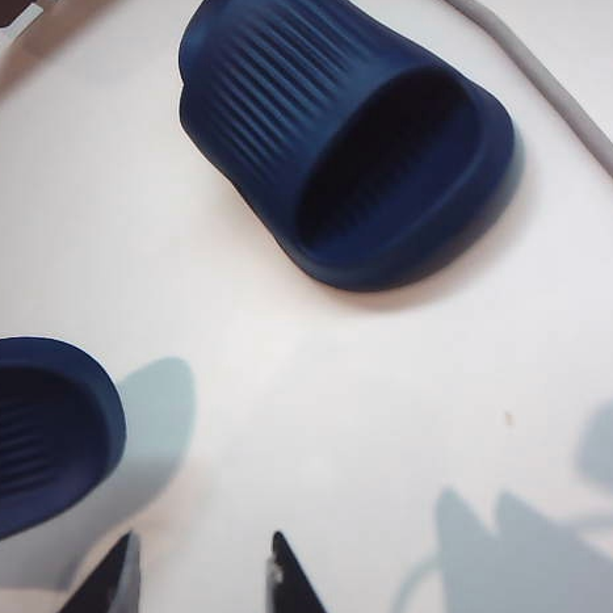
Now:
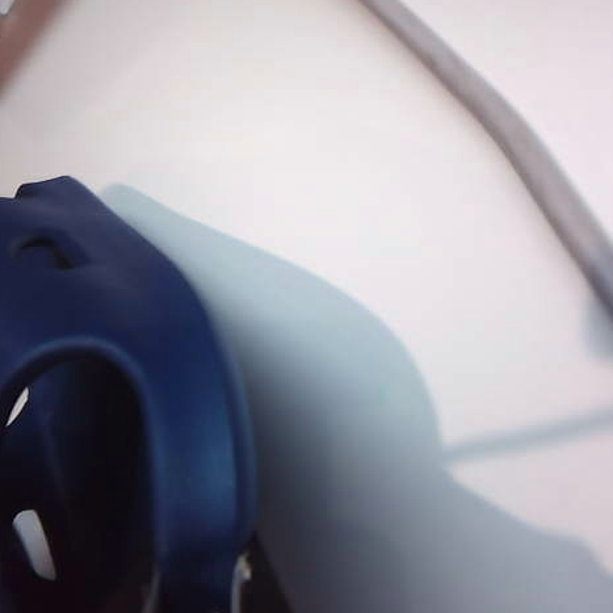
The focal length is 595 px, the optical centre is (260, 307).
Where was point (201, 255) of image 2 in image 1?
hidden
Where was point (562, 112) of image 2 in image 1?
[525, 16]
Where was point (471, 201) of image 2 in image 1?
[475, 66]
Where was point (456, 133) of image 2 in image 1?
[467, 33]
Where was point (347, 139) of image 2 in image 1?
hidden
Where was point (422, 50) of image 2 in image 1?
out of view
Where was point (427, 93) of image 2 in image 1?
[450, 16]
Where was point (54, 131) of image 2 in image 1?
[121, 77]
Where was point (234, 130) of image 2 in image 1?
hidden
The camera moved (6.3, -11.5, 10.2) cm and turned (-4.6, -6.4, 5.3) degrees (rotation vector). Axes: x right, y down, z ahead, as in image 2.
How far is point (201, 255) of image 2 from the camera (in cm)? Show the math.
In image 1: hidden, so can't triangulate
Estimated depth ≈ 24.6 cm
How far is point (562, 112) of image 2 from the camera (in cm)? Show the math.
In image 1: (525, 16)
Lens distortion: small
Corrected for the turn = (525, 16) rotated by (4.6, 6.4, -5.3) degrees = (590, -95)
Parallax in y = -95 − 112 = -207 px
Pixels from centre = -95 − 307 = -402 px
Depth = (focal length × move down − pixels from centre × move ahead) ÷ parallax = (595 × (-11.5) − (-402) × 10.2) ÷ (-207) = (-6842.5 − (-4100.4)) ÷ (-207) = -2742.1 ÷ (-207) = 13.2 cm
